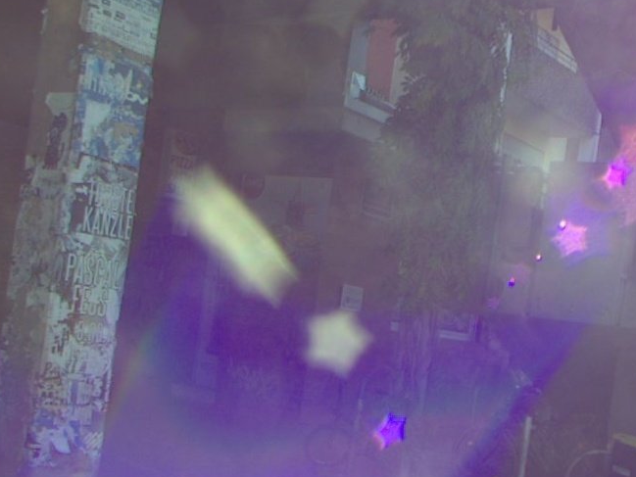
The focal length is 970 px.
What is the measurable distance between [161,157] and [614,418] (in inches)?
293

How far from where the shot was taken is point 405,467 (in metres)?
7.75

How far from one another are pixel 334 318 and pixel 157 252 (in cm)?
344

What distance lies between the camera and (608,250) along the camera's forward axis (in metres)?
7.75

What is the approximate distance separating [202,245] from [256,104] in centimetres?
228

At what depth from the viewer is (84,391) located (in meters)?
6.23

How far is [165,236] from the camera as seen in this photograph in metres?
14.3

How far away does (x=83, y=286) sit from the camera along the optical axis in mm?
6186

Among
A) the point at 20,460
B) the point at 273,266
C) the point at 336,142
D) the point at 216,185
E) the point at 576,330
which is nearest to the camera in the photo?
the point at 20,460

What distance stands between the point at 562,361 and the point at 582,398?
2.68ft

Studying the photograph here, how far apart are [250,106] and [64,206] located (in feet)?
21.5

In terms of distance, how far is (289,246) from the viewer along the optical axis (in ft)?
40.4

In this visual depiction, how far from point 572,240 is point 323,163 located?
4.73m

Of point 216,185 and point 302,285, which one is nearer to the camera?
point 302,285

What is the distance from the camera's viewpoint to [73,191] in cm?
611

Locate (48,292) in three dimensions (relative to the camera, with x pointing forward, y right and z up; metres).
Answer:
(6.09, -1.60, -0.33)

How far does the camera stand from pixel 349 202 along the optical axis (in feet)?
40.2

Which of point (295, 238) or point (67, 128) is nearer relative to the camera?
point (67, 128)

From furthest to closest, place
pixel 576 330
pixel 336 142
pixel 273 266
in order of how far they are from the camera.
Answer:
pixel 273 266, pixel 336 142, pixel 576 330

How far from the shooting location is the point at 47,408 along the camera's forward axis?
6027 millimetres

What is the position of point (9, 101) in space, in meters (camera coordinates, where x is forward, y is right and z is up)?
(14.10, -4.10, 1.73)

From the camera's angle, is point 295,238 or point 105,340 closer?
point 105,340

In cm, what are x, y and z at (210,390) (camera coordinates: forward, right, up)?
(1337, -144, -200)
